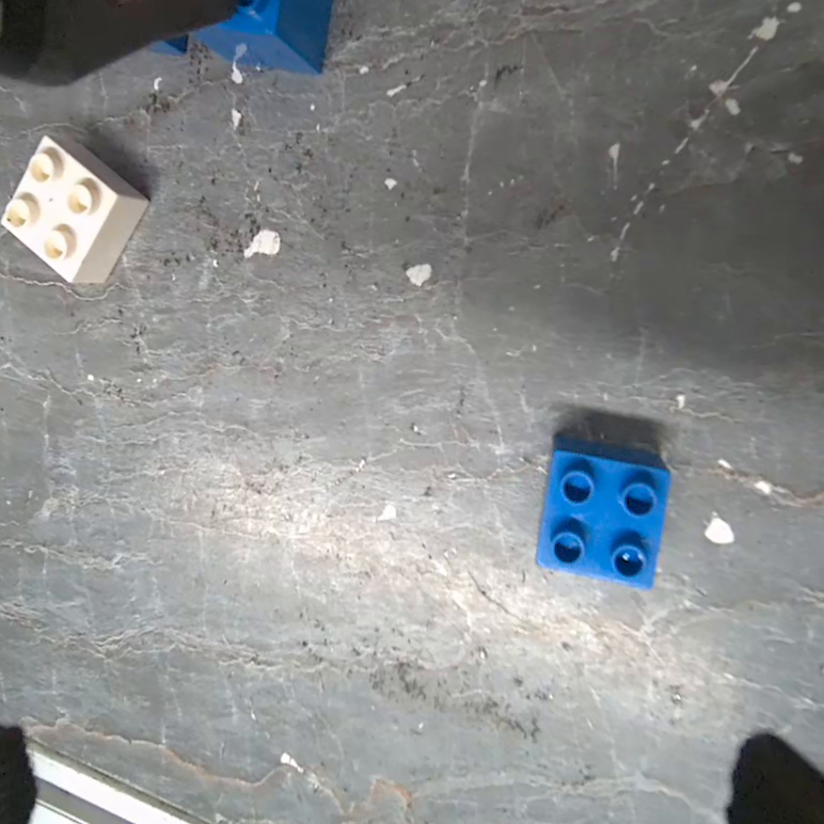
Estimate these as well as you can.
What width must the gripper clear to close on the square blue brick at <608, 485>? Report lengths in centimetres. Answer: 3.1 cm
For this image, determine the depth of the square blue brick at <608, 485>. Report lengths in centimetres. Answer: 19.4 cm
